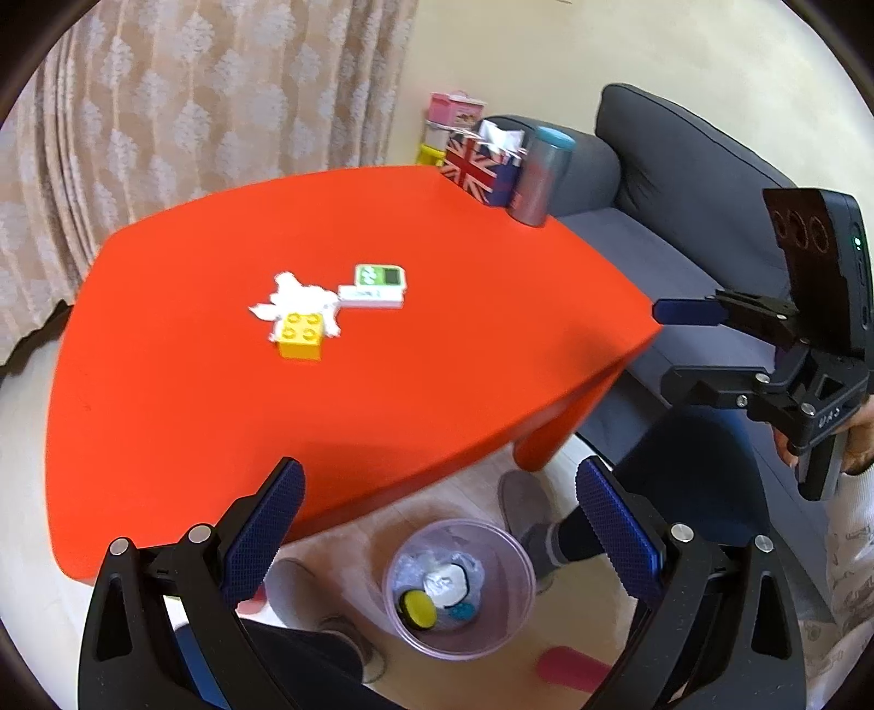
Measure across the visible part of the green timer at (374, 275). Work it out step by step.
Real span ≈ 5.0 cm
Edges: (354, 274), (404, 277)
Span in pixels = √((404 - 354)² + (277 - 274)²) = 50 px
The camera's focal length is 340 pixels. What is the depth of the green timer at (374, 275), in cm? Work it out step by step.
Depth = focal length · real span / span in pixels = 340 · 5.0 / 50 = 34.0 cm
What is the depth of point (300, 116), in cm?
89.1
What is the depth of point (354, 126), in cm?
105.0
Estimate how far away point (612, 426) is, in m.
0.73
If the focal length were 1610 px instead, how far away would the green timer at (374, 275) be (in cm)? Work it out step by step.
Depth = focal length · real span / span in pixels = 1610 · 5.0 / 50 = 161.0 cm
